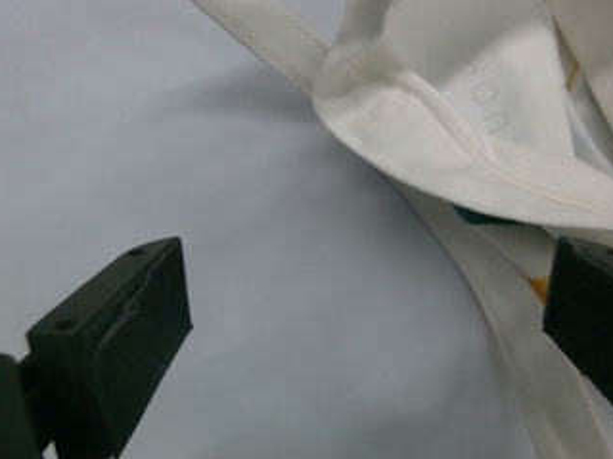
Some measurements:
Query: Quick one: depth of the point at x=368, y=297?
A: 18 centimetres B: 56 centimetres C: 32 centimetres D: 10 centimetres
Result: A: 18 centimetres
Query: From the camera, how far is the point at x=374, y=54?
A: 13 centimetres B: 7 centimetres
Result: A: 13 centimetres
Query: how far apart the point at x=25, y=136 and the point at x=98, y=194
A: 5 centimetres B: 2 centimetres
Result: A: 5 centimetres
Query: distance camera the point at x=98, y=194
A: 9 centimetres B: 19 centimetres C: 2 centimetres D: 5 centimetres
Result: B: 19 centimetres
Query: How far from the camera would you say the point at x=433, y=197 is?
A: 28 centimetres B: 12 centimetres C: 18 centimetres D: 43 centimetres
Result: C: 18 centimetres
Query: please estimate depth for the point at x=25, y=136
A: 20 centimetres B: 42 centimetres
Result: A: 20 centimetres
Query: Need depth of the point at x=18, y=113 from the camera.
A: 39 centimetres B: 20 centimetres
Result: B: 20 centimetres
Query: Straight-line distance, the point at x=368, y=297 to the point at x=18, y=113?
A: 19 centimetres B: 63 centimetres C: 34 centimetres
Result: A: 19 centimetres
